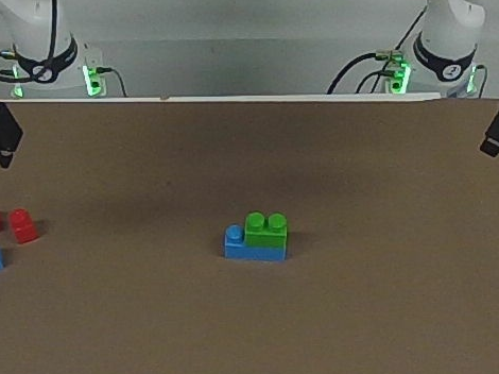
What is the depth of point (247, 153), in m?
1.170
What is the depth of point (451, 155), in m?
1.168
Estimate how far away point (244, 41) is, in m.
1.927
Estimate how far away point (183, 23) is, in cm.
185.3
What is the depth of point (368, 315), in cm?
98.6
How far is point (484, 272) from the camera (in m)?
1.027
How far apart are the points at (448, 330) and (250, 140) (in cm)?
48.2
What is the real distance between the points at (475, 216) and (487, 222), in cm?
2.3
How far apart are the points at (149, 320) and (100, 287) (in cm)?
9.8
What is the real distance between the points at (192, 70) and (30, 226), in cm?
108.3
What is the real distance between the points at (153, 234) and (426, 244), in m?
0.446
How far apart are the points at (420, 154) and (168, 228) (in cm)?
47.2
